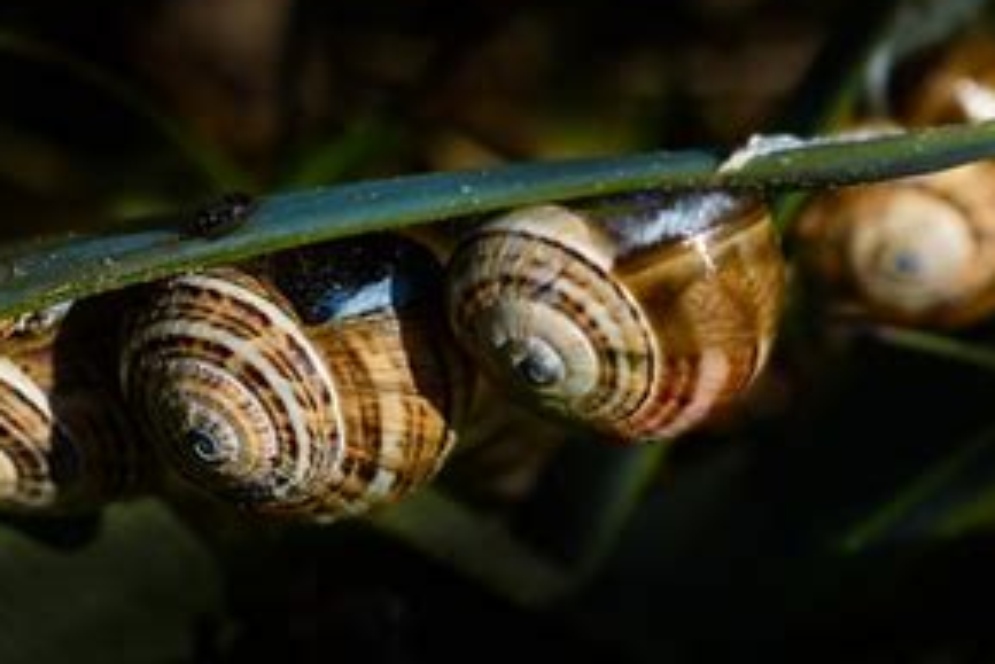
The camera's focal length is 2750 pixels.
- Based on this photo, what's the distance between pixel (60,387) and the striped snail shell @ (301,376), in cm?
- 1.3 cm.
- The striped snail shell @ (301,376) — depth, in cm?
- 13.5 cm.
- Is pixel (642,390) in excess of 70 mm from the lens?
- Yes.
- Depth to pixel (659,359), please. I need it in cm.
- 13.5 cm.
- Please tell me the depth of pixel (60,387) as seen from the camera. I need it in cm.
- 14.1 cm.
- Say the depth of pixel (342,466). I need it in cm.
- 13.6 cm.
